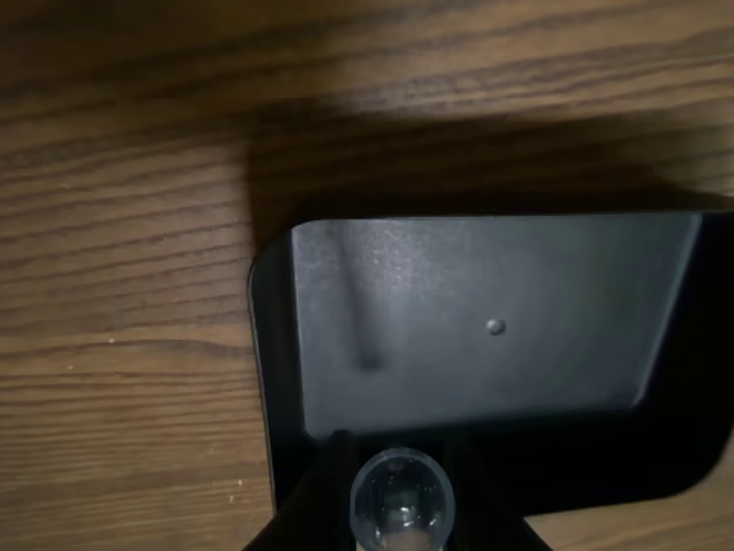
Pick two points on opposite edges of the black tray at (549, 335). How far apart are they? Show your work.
Physical span ≈ 12.1 cm
Edges: (525, 214), (545, 512)
Span in the image = √((545 − 525)² + (512 − 214)²) = 299 px
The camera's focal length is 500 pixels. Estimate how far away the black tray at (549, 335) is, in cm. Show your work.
Distance from the camera = focal length × physical span / span in the image = 500 × 12.1 / 299 = 20.2 cm
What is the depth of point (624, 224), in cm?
19.7
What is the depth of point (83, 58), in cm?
14.2
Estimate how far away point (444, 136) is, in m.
0.17
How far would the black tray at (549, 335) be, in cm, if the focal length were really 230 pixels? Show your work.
Distance from the camera = focal length × physical span / span in the image = 230 × 12.1 / 299 = 9.3 cm
